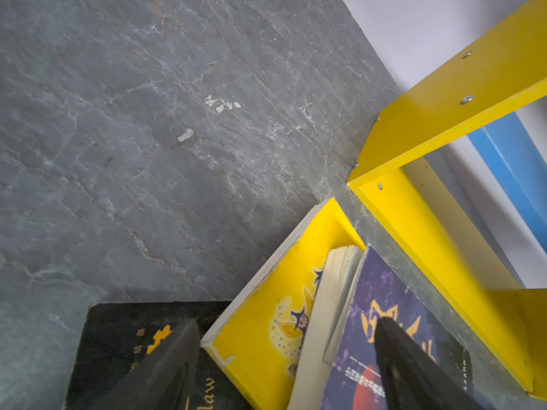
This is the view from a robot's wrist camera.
* **nearer to lens (the black book at (119, 341) / the spot at (132, 31)):** the black book at (119, 341)
* **distance from camera to the spot at (14, 272):** 13.4 centimetres
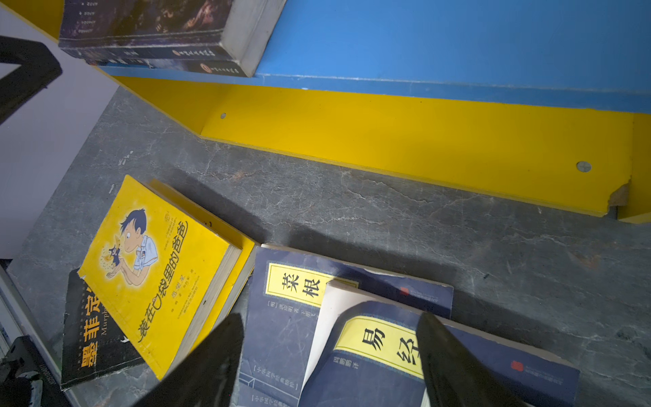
* **nearer to lens (the curled-up cover at (387, 352) / the spot at (63, 265)):** the curled-up cover at (387, 352)
* **distance from camera to the spot at (558, 230):** 20.2 centimetres
